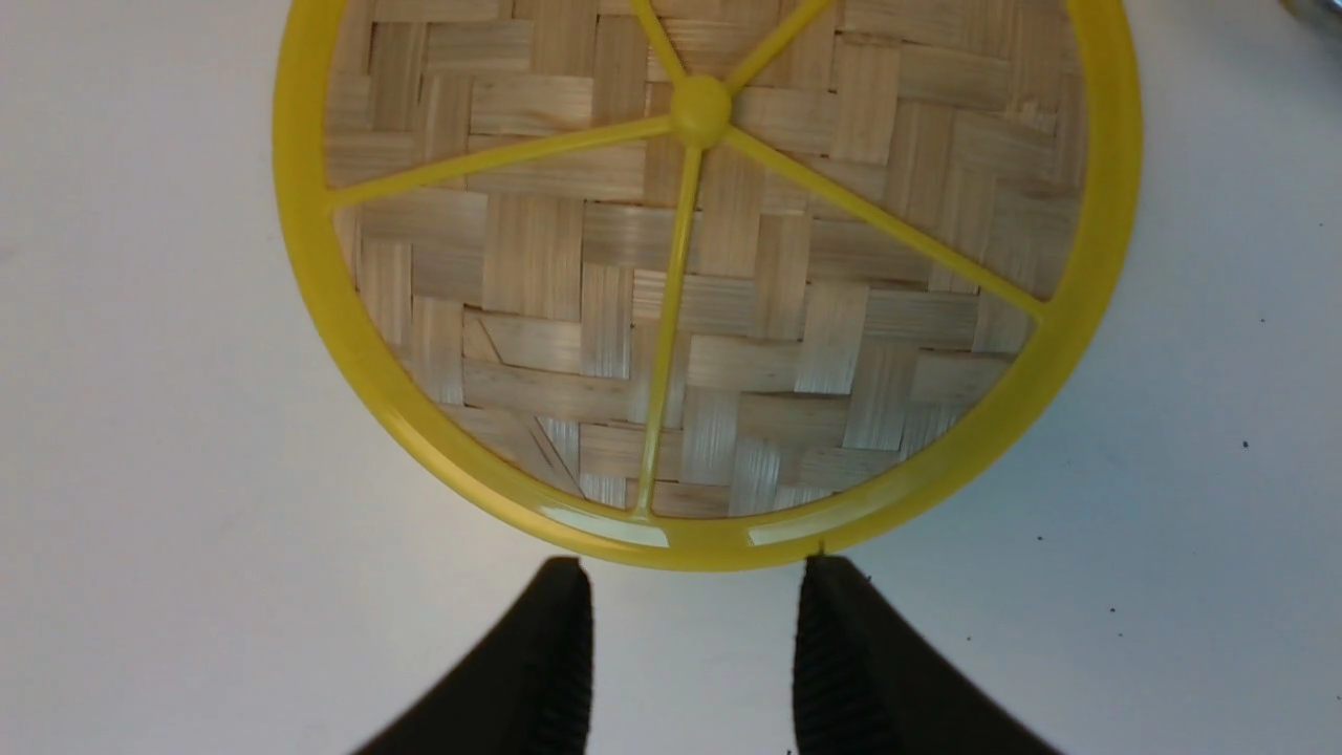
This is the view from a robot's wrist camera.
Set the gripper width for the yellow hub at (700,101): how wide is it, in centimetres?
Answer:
1.3 centimetres
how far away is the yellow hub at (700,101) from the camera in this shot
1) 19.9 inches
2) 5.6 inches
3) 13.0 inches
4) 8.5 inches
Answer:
4) 8.5 inches
